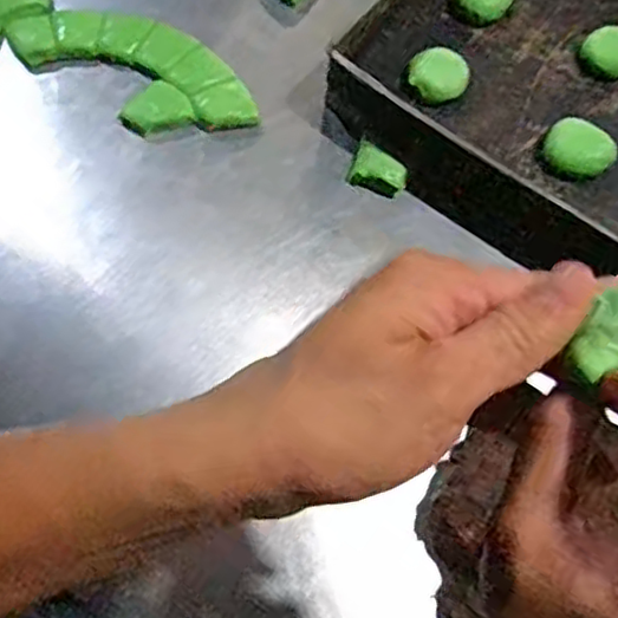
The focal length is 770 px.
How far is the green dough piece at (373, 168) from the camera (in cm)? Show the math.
Edge pixels: (352, 160), (407, 180)
Real span ≈ 4.9 cm
Span in pixels = √((407 − 352)² + (180 − 160)²) = 59 px
Distance = focal length × real span / span in pixels = 770 × 4.9 / 59 = 63.9 cm
